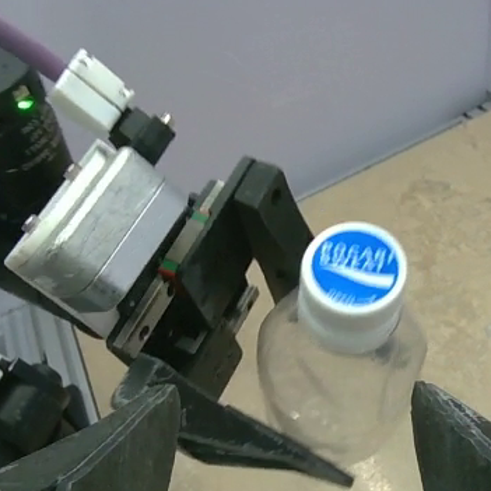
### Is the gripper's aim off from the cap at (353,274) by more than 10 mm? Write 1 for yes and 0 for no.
1

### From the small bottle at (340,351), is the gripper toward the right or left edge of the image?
left

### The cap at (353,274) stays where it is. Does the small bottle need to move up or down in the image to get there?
up

